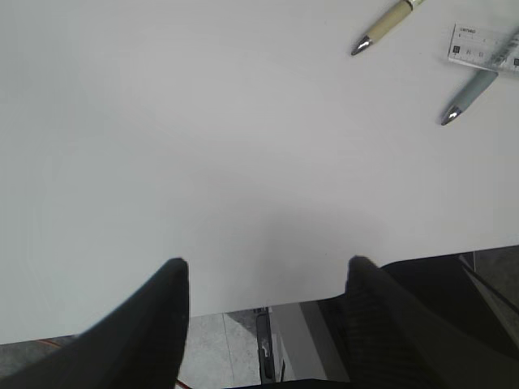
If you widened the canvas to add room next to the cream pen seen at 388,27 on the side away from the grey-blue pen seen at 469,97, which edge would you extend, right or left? left
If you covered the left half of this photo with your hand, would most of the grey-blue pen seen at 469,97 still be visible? yes
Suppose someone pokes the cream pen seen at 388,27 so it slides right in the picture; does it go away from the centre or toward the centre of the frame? away from the centre
